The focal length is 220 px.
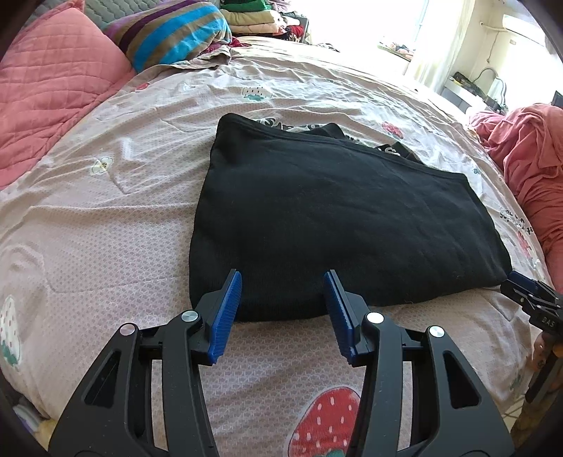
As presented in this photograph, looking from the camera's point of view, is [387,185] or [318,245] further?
[387,185]

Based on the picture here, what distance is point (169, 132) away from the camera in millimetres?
251

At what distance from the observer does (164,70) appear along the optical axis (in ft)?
1.271

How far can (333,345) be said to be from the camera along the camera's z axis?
0.409ft

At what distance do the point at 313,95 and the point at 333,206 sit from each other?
1.169 ft

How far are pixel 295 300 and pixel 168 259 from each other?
0.095 meters

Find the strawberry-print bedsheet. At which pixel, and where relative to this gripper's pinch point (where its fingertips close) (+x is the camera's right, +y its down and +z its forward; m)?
[106, 225], offset (-0.154, -0.034, 0.015)

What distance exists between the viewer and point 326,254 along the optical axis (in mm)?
140

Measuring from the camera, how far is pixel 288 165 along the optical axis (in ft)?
0.657

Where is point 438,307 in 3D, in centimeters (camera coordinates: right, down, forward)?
(14.8, 7.8, 15.3)

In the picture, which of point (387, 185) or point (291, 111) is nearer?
point (387, 185)

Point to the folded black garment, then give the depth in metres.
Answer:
(338, 218), 0.159 metres

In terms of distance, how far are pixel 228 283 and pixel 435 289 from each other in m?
0.161

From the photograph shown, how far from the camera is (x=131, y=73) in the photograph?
38.4 cm

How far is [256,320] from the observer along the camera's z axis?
0.395ft

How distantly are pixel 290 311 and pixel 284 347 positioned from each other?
0.085 ft

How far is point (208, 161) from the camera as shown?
219mm

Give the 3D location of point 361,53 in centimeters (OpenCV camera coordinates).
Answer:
(99.1, -211.0, 191.3)

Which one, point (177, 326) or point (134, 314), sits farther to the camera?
point (134, 314)
